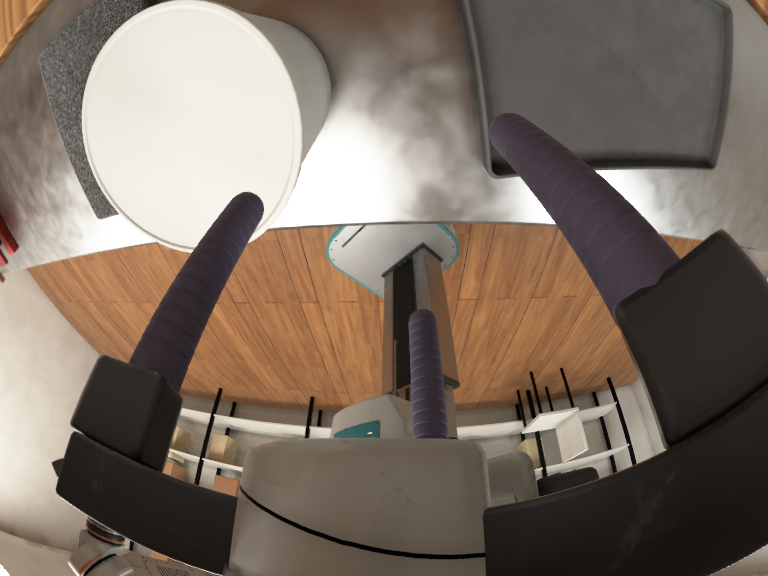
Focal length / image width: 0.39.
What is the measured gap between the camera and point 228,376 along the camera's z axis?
9.364 ft

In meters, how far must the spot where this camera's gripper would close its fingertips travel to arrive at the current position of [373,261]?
1.210

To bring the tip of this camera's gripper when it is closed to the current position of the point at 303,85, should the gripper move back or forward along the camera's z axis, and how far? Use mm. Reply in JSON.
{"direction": "forward", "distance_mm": 45}

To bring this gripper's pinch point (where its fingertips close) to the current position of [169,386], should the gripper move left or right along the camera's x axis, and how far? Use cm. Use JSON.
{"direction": "left", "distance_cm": 5.8}

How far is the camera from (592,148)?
31.0 centimetres

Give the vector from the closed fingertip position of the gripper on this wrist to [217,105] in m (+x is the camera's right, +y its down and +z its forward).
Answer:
(-0.117, -0.094, 0.019)

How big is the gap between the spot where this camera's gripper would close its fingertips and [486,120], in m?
0.243

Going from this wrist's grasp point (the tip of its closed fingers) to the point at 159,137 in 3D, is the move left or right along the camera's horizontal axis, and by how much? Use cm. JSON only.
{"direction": "left", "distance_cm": 17.7}

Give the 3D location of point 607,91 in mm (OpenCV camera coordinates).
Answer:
(285, -251, 249)

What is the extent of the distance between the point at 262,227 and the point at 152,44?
0.177m

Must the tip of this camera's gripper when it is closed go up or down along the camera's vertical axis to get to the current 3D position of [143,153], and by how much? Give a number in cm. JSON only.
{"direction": "up", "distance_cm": 8.0}

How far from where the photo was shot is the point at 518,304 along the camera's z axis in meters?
1.925

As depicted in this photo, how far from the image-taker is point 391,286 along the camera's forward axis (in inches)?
50.99

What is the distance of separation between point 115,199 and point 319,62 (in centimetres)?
24.5

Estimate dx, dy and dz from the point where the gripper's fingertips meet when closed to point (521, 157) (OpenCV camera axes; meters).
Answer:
(0.036, -0.006, -0.065)

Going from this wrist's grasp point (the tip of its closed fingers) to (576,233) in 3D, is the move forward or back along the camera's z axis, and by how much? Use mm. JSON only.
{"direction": "back", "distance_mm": 87}

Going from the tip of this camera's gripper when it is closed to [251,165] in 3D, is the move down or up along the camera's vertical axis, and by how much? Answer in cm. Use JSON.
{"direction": "up", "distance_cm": 5.9}

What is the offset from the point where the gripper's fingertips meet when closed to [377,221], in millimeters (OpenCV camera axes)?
(-12, -65, 286)

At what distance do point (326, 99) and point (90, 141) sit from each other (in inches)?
9.57

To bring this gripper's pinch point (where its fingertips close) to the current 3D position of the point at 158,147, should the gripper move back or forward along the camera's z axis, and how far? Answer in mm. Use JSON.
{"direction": "forward", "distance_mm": 34}
